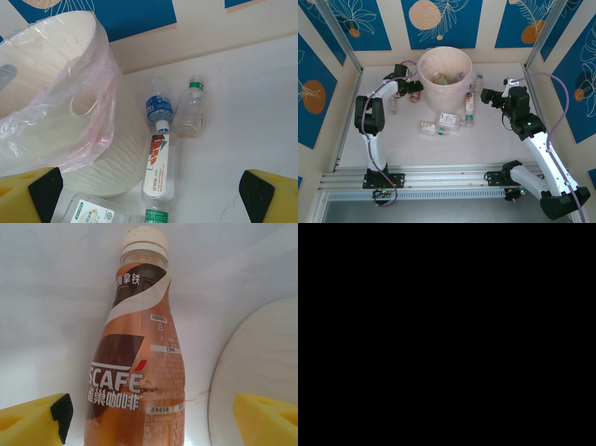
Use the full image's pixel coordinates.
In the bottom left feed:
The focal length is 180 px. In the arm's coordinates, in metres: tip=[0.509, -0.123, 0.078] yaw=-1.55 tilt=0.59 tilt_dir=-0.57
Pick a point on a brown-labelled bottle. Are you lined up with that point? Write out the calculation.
Brown-labelled bottle: pixel (139, 362)
Where the gripper would land: (152, 402)
Gap right in the image: about -0.007 m
Gap up in the image: about 0.021 m
Image right, in the arm's axes = (cos(yaw), sin(yaw)) = (cos(-1.55), sin(-1.55)) = (0.021, -1.000)
Image up, in the arm's axes = (-sin(yaw), cos(yaw)) = (1.000, 0.021)
Move = gap right * image right + gap up * image up = -0.007 * (0.021, -1.000) + 0.021 * (1.000, 0.021) = (0.021, 0.007) m
Goal = tip + move = (0.509, -0.123) + (0.021, 0.007) = (0.530, -0.116) m
Length of the move = sqrt(0.021^2 + 0.007^2) = 0.022 m
Lined up (within 0.02 m)? 0.022 >= 0.02, so no
